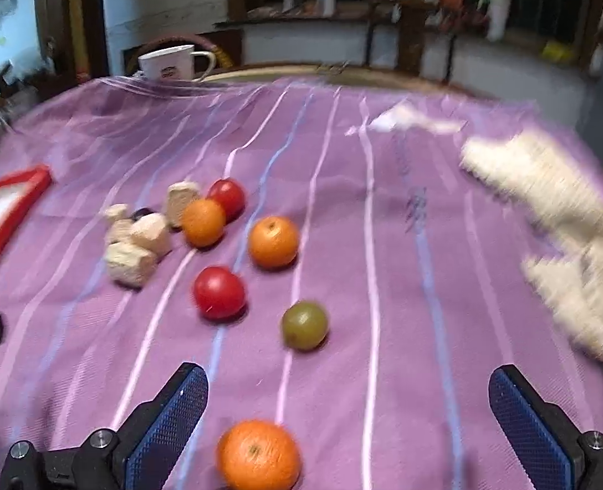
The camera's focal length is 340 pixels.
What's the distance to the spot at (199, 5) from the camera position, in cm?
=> I'd estimate 141.0 centimetres.
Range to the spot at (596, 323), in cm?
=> Roughly 15.8 centimetres from the viewpoint.
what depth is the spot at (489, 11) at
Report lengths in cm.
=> That's 112.6 centimetres.
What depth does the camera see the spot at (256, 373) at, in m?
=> Roughly 0.175 metres from the viewpoint.
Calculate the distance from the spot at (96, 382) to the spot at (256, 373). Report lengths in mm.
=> It's about 101 millimetres.
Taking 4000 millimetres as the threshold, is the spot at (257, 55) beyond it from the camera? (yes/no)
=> No
